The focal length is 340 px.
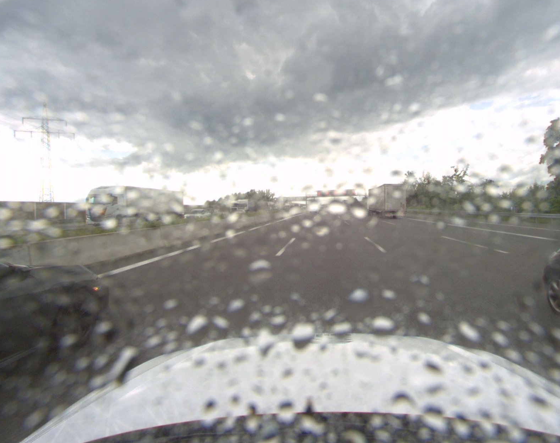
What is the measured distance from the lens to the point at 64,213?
174ft

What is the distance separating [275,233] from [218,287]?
43.7 feet

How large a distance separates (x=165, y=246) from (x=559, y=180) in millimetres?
34150

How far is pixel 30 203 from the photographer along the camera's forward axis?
47509 mm

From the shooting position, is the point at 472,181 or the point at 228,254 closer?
the point at 228,254

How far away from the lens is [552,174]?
2959cm

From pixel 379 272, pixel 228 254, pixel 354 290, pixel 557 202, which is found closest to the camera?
pixel 354 290

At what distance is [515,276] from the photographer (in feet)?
22.5

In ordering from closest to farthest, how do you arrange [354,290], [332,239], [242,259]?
[354,290] < [242,259] < [332,239]

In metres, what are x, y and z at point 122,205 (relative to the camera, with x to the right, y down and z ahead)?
(-15.40, -1.60, 36.04)

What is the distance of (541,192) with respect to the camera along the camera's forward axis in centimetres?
3583

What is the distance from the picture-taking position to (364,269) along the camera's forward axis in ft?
26.8

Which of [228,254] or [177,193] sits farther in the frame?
[177,193]

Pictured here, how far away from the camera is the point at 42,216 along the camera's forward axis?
162 feet

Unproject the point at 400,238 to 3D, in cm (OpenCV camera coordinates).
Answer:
(553, 80, 1530)

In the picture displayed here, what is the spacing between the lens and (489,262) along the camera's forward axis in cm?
839

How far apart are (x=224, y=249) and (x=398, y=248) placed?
21.2ft

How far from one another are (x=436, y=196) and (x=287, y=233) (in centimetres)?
6643

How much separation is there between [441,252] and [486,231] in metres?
9.53

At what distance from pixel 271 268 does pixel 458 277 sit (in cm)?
440

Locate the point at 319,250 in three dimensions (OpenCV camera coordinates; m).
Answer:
(1.43, 1.00, 12.07)

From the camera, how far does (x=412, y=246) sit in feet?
40.8

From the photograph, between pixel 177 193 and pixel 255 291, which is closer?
pixel 255 291
